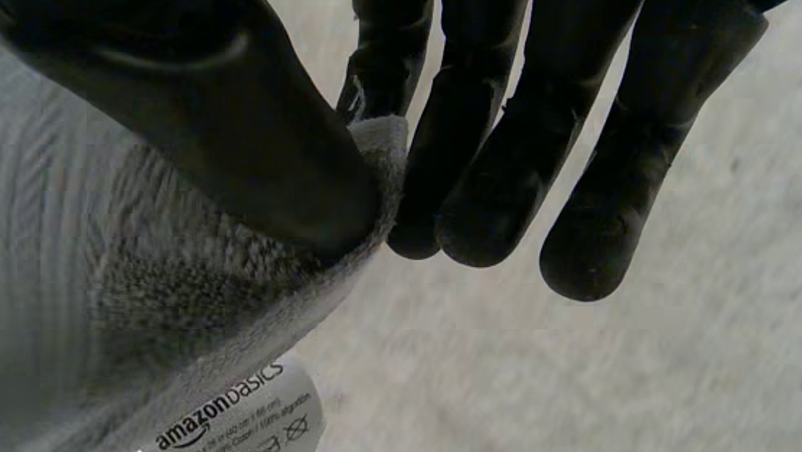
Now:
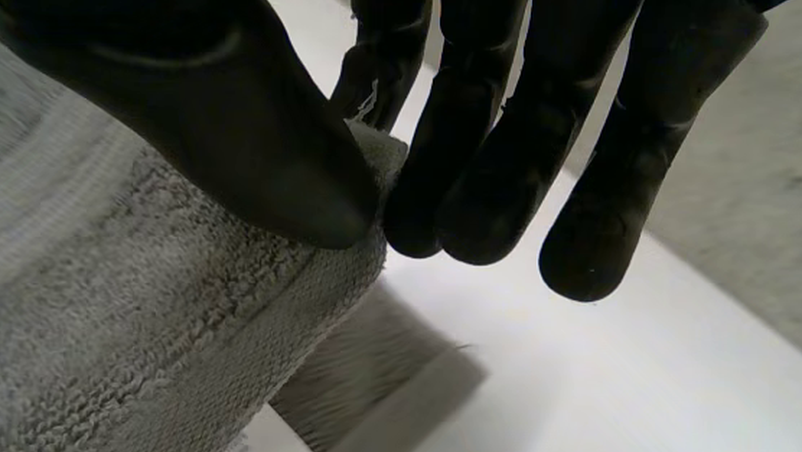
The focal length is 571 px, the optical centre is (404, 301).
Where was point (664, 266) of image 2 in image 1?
out of view
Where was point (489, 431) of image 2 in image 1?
out of view
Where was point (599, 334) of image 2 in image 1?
out of view
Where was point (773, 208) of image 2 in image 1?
out of view
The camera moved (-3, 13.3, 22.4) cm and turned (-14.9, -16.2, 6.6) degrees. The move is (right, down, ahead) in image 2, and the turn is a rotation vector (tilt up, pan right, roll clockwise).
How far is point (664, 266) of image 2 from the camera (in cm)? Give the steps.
Same point in image 1: out of view, so can't triangulate
Estimated depth ≈ 49.9 cm
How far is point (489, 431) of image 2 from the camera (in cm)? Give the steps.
Same point in image 1: out of view, so can't triangulate
Estimated depth ≈ 31.8 cm
